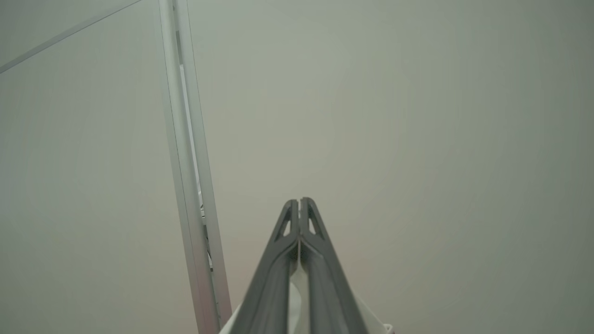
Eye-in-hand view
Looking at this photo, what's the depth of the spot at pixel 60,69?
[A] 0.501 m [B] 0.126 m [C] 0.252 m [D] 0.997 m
[A]

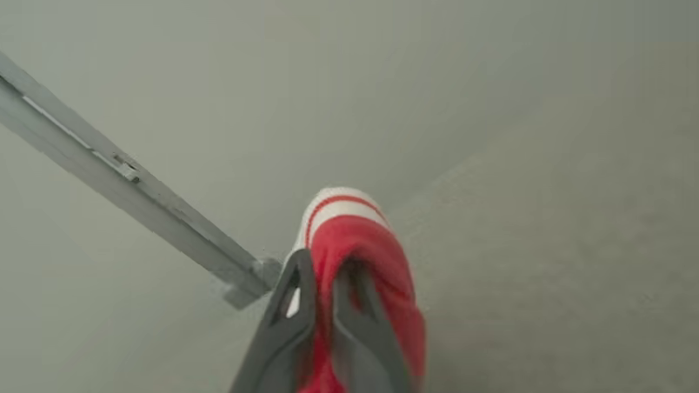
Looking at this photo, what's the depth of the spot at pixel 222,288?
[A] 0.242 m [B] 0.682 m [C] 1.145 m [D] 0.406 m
[B]

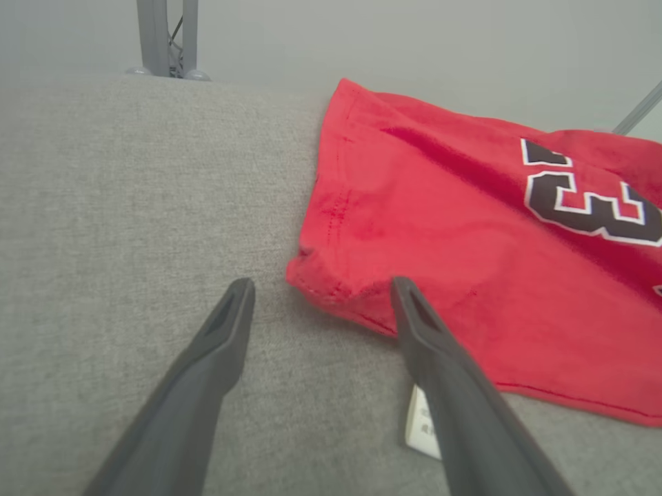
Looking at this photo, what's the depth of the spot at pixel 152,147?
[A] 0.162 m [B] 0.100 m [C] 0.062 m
[A]

